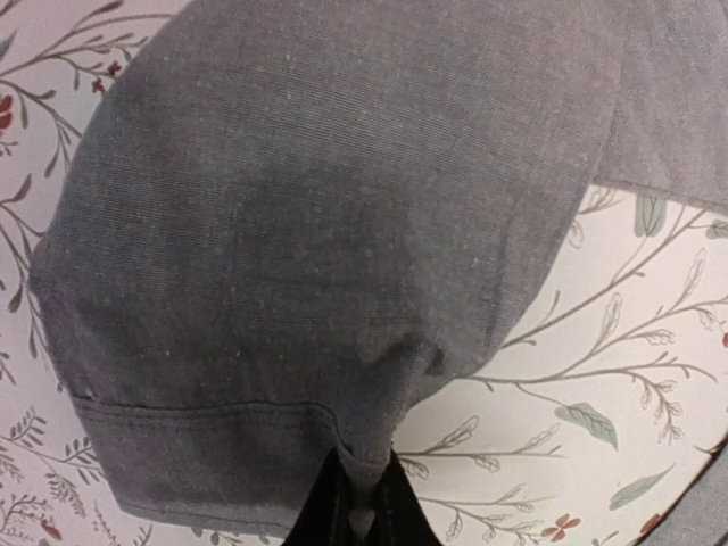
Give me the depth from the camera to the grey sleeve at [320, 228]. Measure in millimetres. 81 mm from the camera.
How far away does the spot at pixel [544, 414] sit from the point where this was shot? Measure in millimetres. That's 95 mm.
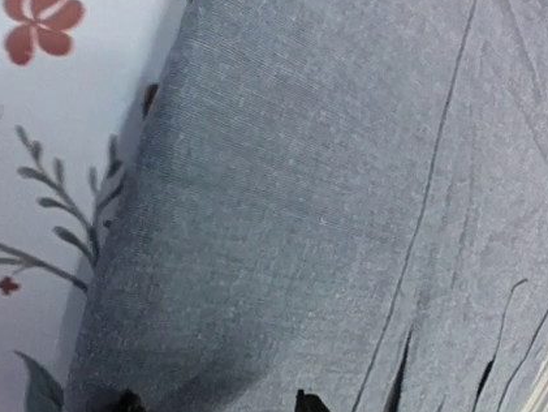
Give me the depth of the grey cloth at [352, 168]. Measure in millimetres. 115 mm from the camera.
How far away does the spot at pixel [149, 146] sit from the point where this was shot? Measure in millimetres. That's 85 mm.
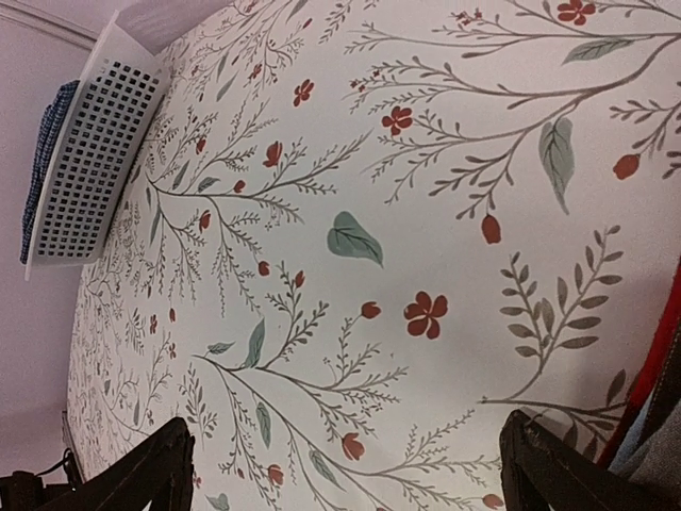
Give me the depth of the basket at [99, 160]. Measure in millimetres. 345 mm from the camera.
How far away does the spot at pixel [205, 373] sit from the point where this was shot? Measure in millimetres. That's 203 mm.
